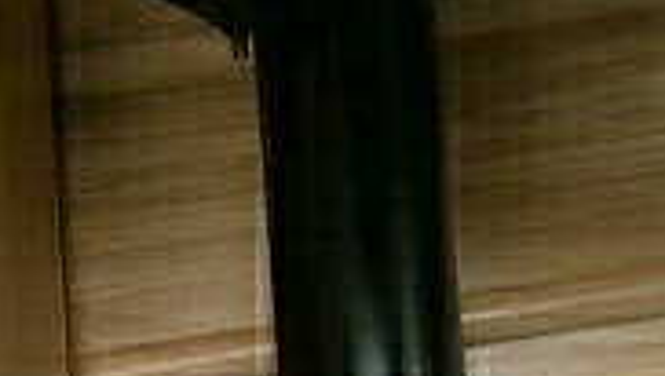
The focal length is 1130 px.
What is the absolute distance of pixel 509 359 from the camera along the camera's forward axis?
0.640 feet

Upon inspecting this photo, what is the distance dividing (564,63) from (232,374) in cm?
7.9

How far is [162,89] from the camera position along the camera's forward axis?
19.7cm

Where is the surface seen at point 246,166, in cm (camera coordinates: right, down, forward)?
(-1.5, -0.4, 19.6)

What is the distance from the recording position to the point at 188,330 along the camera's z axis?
19.4 cm

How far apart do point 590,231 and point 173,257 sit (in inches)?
2.83

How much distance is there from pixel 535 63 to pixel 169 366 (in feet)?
0.27

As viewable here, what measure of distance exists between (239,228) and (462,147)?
0.04 meters

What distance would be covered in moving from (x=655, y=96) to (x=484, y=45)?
0.03 meters

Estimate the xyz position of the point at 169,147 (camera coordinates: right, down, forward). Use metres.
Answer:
(-0.028, -0.007, 0.196)

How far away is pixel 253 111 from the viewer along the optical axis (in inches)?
7.76

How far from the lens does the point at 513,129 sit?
0.642ft

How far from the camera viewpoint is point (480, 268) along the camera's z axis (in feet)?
0.64

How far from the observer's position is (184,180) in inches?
7.70

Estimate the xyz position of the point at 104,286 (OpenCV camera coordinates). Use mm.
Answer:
(-40, 17, 195)

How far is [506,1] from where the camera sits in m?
0.20

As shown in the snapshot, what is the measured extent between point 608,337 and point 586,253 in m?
0.01

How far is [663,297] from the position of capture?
19.5 centimetres
